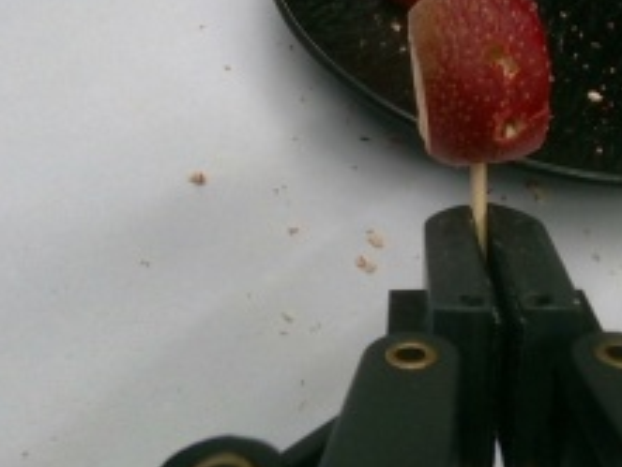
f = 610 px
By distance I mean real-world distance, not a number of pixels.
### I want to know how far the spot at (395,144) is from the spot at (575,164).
about 56 millimetres

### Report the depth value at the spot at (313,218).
about 171 millimetres

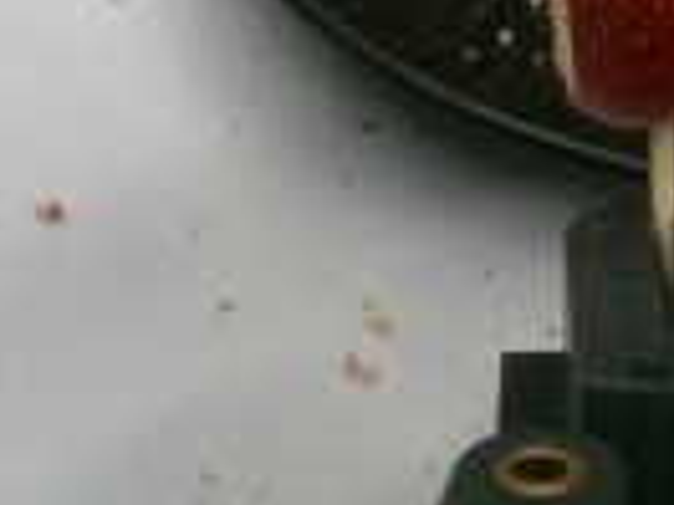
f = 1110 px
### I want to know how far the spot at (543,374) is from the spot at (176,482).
about 76 millimetres

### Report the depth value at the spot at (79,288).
about 170 millimetres

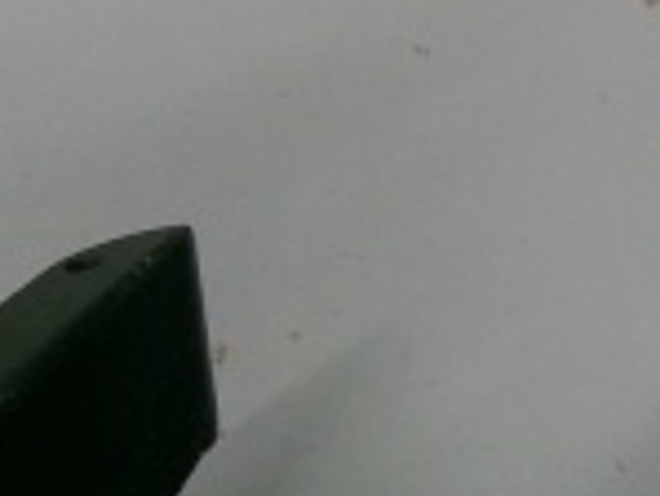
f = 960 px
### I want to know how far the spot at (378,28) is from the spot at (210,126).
about 30 millimetres

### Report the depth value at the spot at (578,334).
about 120 millimetres

